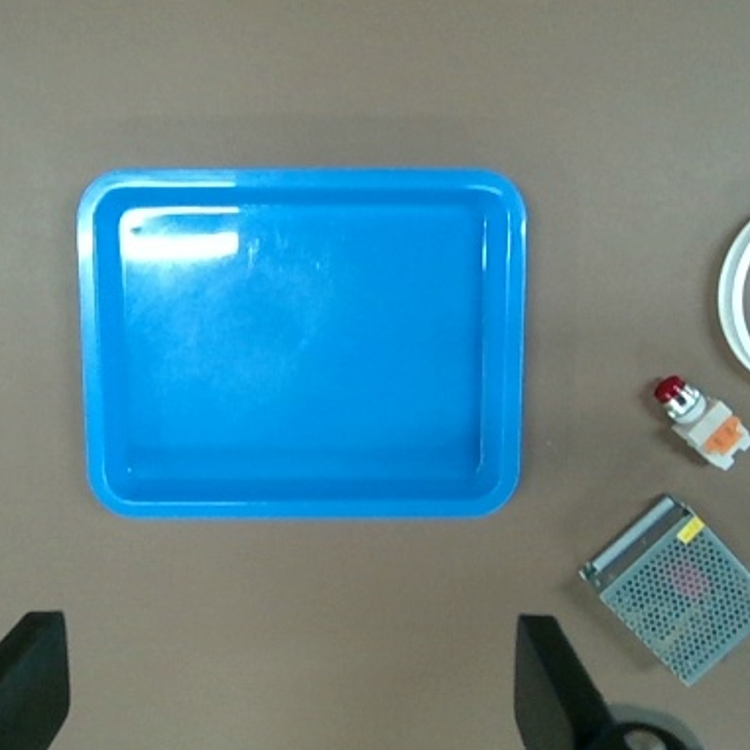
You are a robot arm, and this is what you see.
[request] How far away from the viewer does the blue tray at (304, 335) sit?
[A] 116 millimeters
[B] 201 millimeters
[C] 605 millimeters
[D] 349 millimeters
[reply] C
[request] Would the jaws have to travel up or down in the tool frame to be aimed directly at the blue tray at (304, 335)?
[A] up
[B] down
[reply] A
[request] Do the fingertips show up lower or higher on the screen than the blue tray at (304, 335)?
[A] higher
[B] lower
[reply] B
